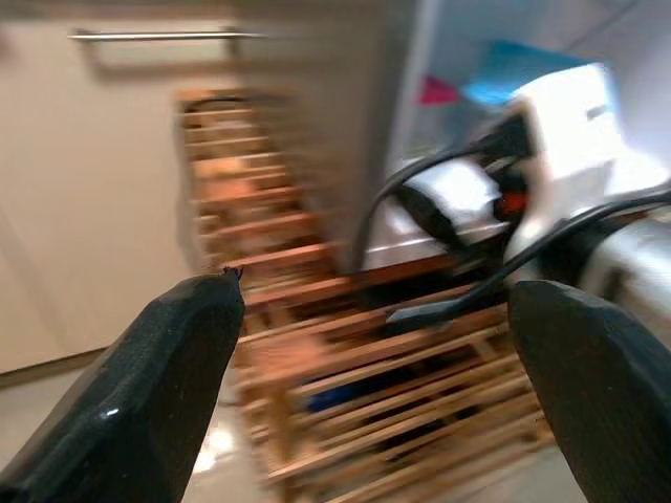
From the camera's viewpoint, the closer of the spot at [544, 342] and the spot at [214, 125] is the spot at [544, 342].
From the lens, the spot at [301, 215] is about 398 mm away.
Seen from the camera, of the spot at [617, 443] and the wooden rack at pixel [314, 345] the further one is the wooden rack at pixel [314, 345].
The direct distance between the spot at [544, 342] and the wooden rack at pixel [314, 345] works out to 230 mm.
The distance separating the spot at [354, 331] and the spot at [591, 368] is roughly 254 mm.
